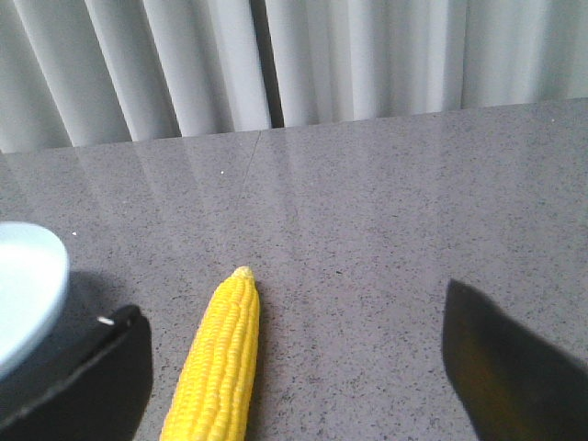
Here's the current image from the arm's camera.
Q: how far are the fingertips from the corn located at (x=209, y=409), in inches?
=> 7.2
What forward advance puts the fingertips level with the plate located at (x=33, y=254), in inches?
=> 12.0
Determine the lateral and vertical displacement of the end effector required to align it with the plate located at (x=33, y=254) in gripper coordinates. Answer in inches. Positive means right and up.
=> [-10.1, -5.0]
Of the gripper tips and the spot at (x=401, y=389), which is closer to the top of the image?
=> the gripper tips
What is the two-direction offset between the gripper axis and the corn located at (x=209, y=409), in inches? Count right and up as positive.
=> [-2.1, -5.3]
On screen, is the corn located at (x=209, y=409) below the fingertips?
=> yes
